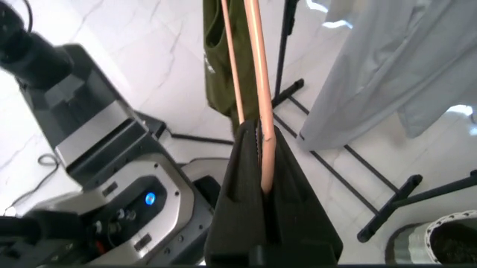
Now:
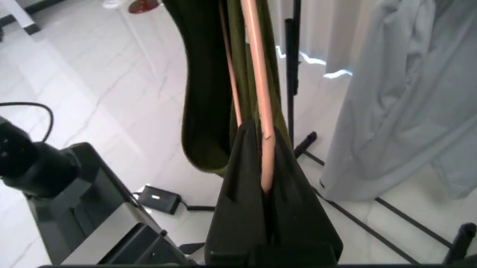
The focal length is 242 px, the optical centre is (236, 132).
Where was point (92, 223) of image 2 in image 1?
[86, 116]
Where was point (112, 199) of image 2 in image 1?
[104, 96]
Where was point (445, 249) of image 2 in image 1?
[392, 192]
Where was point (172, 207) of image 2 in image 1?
[157, 131]
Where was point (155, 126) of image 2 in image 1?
[145, 52]
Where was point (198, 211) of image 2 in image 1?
[181, 139]
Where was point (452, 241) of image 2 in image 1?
[399, 187]
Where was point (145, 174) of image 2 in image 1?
[133, 99]
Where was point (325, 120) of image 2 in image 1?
[315, 69]
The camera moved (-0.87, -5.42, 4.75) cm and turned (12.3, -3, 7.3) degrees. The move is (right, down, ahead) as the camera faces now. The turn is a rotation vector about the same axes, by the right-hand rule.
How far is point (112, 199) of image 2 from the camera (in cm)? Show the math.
In image 1: (104, 96)
Lens distortion: small
Corrected for the turn = (104, 96) rotated by (-12.3, 3, -7.3) degrees = (120, 164)
Disparity in y = 164 - 199 = -35 px
Pixels from centre = 164 - 132 = 32 px
Depth = (focal length * move down - pixels from centre * move ahead) / disparity = (242 * (-5.42) - 32 * 4.75) / (-35) = (-1311.64 - 152) / (-35) = -1463.64 / (-35) = 41.8 cm
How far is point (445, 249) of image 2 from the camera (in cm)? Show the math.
In image 1: (392, 192)
Lens distortion: too large to triangulate
Depth: about 88.8 cm
